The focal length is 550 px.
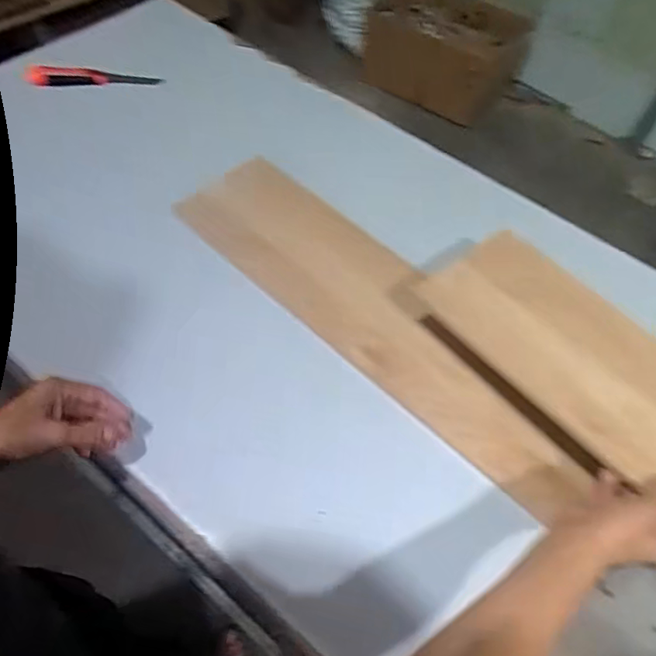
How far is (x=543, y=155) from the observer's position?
7.935 feet

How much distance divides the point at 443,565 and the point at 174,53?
0.917 metres

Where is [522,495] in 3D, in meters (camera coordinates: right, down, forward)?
(0.214, 0.184, 0.612)

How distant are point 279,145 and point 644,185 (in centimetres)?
185.9

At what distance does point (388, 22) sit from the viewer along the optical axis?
229.1cm

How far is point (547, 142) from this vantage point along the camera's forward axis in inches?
94.19

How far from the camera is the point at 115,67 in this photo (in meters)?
0.927

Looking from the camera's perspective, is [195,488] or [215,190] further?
[215,190]

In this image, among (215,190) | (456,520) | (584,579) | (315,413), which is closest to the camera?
(584,579)

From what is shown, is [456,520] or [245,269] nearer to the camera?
[456,520]

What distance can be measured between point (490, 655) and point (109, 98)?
3.134ft

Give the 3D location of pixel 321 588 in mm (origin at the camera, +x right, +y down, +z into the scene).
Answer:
(-7, 258, 550)

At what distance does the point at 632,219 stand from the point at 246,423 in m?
2.143

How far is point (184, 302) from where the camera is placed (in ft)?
2.520

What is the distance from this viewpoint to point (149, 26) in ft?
3.127

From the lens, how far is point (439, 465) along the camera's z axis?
0.625 m

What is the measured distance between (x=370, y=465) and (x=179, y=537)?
0.219 m

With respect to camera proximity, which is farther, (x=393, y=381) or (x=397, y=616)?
(x=393, y=381)

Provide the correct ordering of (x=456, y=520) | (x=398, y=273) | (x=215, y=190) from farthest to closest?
(x=215, y=190), (x=398, y=273), (x=456, y=520)

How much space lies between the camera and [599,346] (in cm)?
63.3

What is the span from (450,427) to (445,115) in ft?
7.273

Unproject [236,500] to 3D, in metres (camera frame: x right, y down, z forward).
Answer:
(-0.099, 0.187, 0.600)

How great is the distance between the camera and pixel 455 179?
3.121 feet
